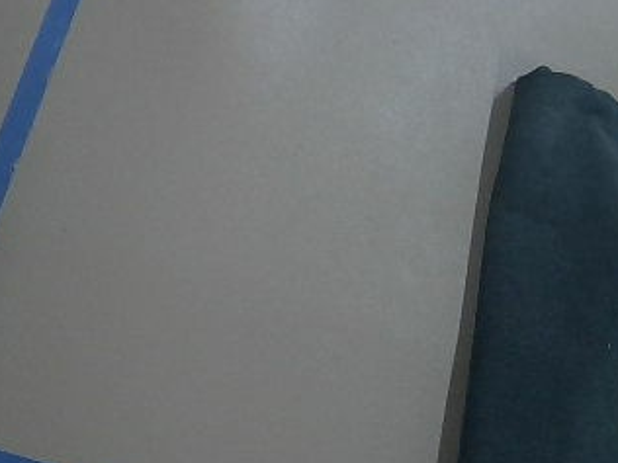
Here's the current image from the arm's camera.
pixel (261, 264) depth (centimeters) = 34.5
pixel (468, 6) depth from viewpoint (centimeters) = 42.3
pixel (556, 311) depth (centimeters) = 38.6
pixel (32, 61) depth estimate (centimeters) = 33.1
